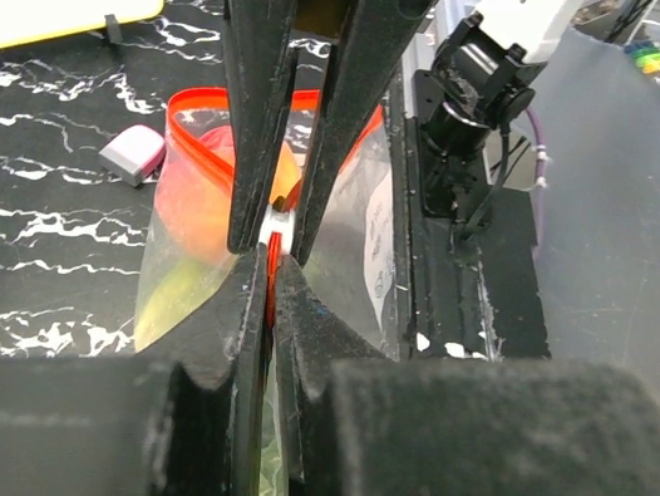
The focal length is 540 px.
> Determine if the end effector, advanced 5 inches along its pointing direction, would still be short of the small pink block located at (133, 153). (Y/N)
Y
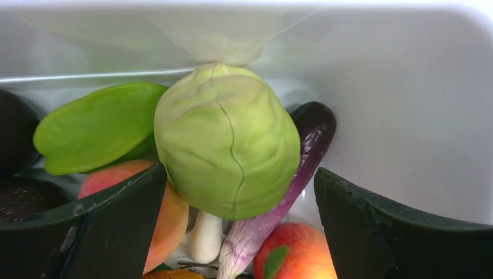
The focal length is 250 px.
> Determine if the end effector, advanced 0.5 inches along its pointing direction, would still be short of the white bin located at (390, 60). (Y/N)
Y
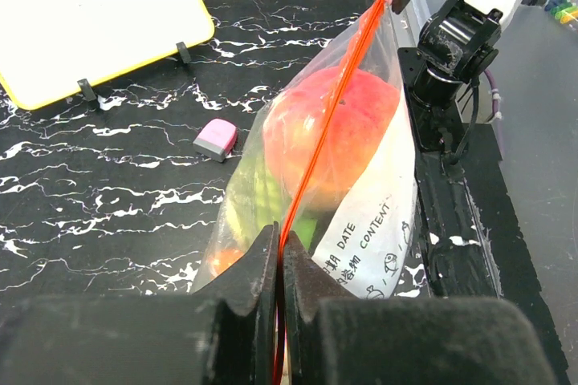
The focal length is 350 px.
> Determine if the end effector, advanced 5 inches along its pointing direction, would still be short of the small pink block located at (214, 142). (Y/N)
Y
